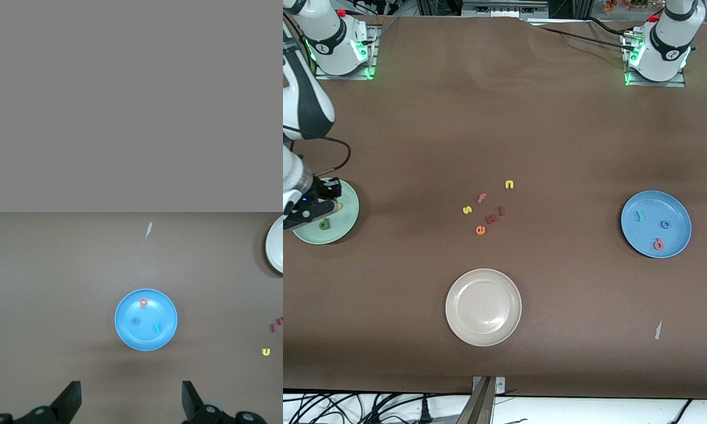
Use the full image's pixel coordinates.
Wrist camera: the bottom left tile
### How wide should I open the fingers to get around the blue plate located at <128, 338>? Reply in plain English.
The estimated width of the blue plate located at <128, 338> is 8 inches.

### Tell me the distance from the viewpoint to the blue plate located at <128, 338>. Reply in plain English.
In camera coordinates, the blue plate located at <128, 338> has a depth of 22 inches.

